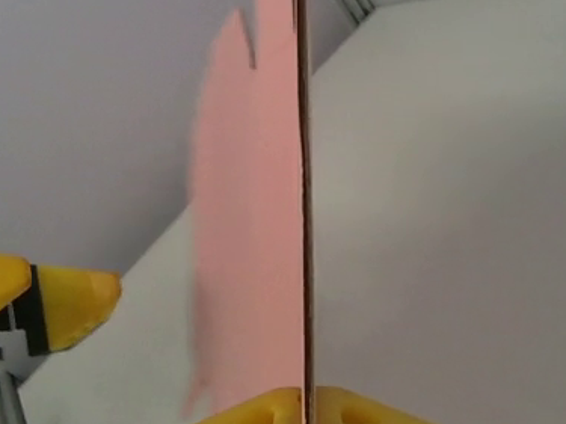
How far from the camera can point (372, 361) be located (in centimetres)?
39.6

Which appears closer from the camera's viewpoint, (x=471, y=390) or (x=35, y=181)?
(x=471, y=390)

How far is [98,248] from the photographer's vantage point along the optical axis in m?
0.80

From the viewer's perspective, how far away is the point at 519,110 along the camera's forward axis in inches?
19.04

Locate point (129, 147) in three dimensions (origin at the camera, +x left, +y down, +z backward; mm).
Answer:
(205, -87, -790)

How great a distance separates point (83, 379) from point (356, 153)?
0.37 meters

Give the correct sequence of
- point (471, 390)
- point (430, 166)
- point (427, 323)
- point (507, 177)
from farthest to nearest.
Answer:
point (430, 166)
point (507, 177)
point (427, 323)
point (471, 390)

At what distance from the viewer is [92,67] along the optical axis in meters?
0.75

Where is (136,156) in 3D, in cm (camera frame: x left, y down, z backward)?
(19.6, -7.6, -79.7)

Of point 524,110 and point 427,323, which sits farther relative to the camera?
point 524,110

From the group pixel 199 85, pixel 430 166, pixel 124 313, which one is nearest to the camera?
pixel 430 166

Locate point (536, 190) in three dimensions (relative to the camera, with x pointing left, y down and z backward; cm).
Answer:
(-17.9, -1.5, -40.8)

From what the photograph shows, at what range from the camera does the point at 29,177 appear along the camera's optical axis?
742 mm

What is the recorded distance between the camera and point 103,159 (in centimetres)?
77.8

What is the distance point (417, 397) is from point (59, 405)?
1.411ft

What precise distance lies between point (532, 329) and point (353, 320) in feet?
0.44

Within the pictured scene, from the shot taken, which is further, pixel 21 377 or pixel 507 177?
pixel 21 377

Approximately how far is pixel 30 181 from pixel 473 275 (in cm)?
56.9

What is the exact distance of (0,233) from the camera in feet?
2.42

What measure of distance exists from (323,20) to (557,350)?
0.68 m

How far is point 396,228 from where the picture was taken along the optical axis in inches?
18.78

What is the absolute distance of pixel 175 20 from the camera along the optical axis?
78.7cm

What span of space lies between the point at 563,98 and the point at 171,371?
1.337ft
